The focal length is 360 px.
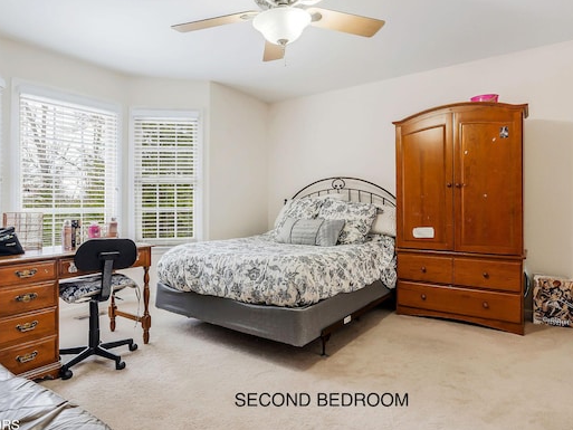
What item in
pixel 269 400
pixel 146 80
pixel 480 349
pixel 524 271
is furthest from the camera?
pixel 146 80

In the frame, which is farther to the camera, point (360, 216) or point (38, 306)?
point (360, 216)

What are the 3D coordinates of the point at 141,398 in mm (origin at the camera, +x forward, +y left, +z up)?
(2037, 823, -1035)

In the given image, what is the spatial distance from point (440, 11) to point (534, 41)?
1198mm

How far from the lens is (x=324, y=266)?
2.63 metres

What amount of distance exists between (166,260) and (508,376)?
8.48 ft

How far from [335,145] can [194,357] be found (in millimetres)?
3015

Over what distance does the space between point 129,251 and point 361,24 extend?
6.84 ft

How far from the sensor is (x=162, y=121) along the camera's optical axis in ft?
13.6

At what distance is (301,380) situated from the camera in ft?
7.42

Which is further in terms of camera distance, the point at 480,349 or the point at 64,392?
the point at 480,349

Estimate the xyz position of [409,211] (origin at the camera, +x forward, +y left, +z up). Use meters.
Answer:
(3.49, -1.17, 0.03)

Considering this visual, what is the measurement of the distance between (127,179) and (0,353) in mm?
2351

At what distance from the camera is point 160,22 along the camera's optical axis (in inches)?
108

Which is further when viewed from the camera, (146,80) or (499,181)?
(146,80)

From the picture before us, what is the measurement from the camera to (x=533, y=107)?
3.38 m

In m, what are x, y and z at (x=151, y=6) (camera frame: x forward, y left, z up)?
(2.49, 0.96, 1.48)

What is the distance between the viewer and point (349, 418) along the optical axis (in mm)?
1878

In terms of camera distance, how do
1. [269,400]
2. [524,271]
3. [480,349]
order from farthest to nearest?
1. [524,271]
2. [480,349]
3. [269,400]

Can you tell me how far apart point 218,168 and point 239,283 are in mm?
2089

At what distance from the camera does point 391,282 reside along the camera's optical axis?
3518mm

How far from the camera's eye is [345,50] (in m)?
3.32

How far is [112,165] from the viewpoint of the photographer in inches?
155
